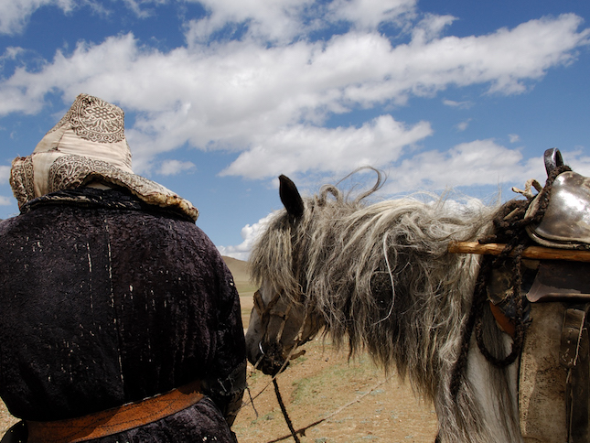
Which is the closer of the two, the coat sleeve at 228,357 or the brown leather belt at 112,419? The brown leather belt.
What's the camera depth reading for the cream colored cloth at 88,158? Approximately 0.978 m.
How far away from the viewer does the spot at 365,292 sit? Approximately 1.214 m.
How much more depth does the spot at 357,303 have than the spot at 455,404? Approximately 0.165 m.
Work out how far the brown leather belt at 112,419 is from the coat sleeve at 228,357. Approximately 0.261 m.
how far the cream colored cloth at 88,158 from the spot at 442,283 Approximately 0.807 m.
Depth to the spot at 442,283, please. Approximately 1.136 m.
